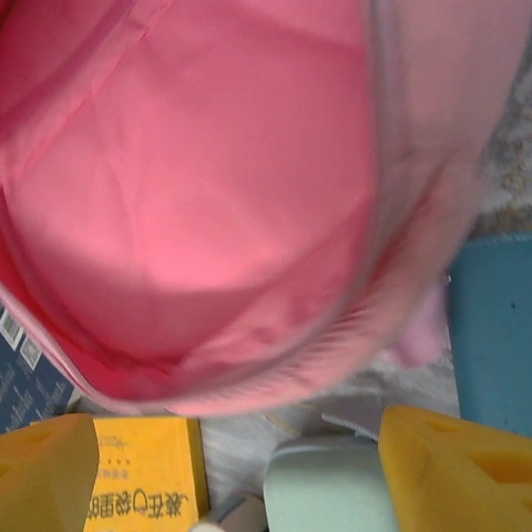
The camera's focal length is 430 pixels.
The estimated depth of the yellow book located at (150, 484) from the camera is 29.1 cm.
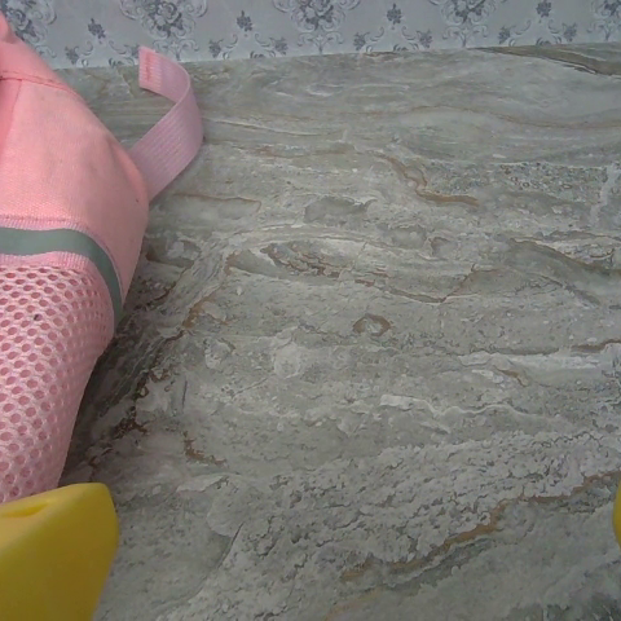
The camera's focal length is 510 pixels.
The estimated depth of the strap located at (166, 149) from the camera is 27.3 cm.
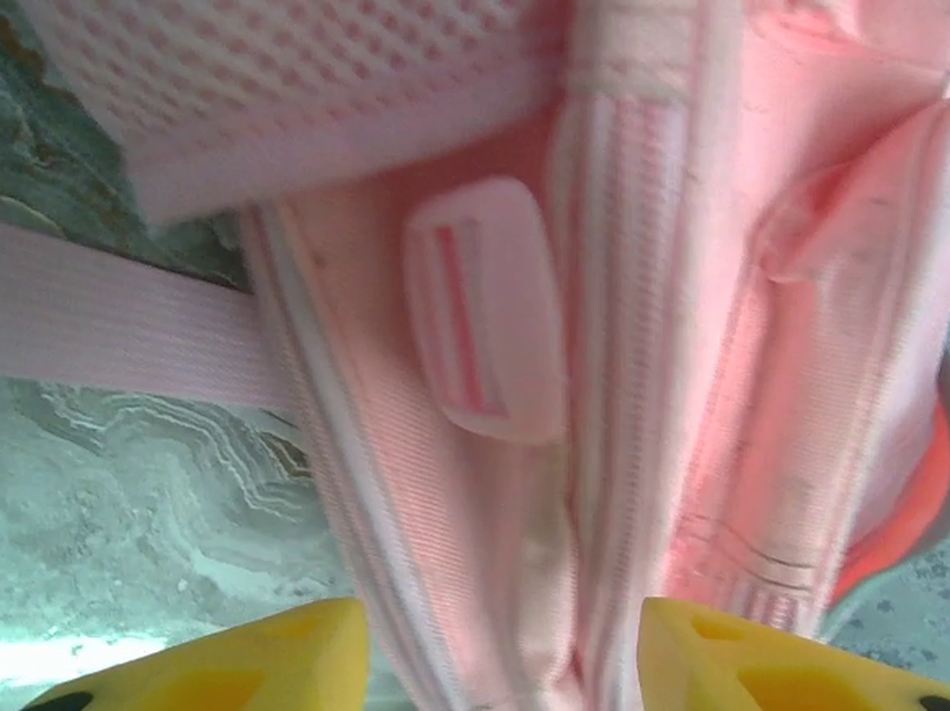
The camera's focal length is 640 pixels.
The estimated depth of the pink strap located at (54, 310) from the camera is 11.7 cm.
